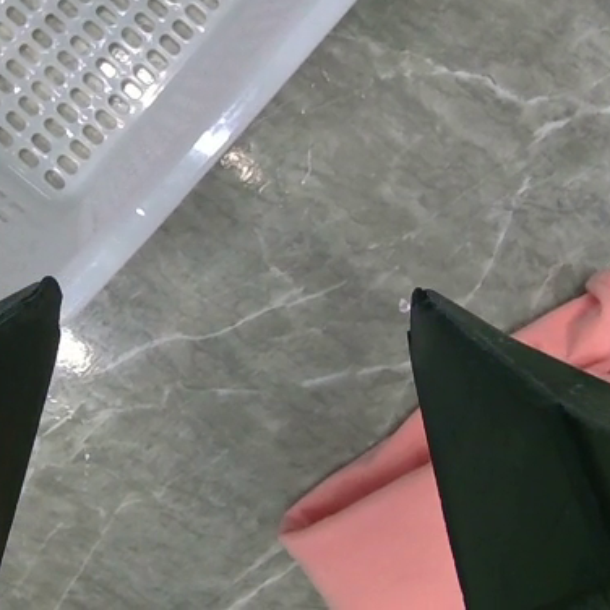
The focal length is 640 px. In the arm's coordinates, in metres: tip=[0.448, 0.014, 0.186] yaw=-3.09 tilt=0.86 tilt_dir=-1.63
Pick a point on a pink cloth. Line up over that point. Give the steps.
Pink cloth: at (367, 536)
Going straight down, the gripper lands at: (207, 249)
Gap right in the picture ≈ 0.081 m
Gap up in the picture ≈ -0.144 m
Picture right, in the arm's axes = (cos(yaw), sin(yaw)) = (cos(-3.09), sin(-3.09)) = (-0.999, -0.052)
Picture up, in the arm's axes = (-sin(yaw), cos(yaw)) = (0.052, -0.999)
Move = gap right * picture right + gap up * picture up = 0.081 * (-0.999, -0.052) + (-0.144) * (0.052, -0.999) = (-0.088, 0.140) m
New position = tip + move = (0.448, 0.014) + (-0.088, 0.140) = (0.360, 0.154) m
Length of the move = sqrt((-0.088)^2 + 0.140^2) = 0.165 m
Lined up already (within 0.02 m)? 0.165 >= 0.02, so no
